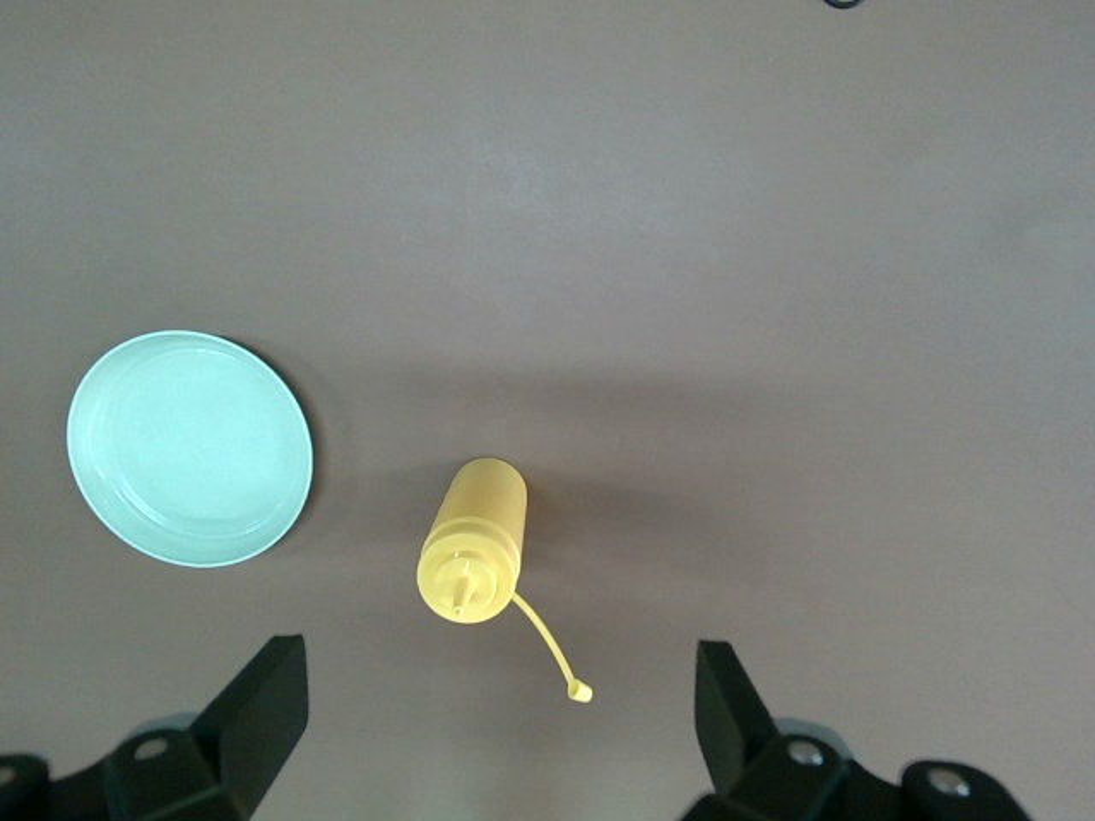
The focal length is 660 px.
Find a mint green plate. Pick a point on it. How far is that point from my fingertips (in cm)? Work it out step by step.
Where the fingertips would meet: at (508, 654), depth ≈ 16.4 cm
Mint green plate: at (189, 435), depth ≈ 55.0 cm
Forward = object depth − fingertip depth = 55.0 − 16.4 = 38.6 cm
Right of the fingertips ≈ -29.2 cm
Down from the fingertips ≈ -4.2 cm
Total distance = √(forward² + right² + down²) = √(38.6² + (-29.2)² + (-4.2)²) = 48.6 cm
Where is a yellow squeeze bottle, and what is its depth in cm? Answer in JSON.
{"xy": [469, 565], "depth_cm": 39.9}
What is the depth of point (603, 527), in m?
0.574
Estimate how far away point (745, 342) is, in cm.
54.0
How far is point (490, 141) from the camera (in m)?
0.508
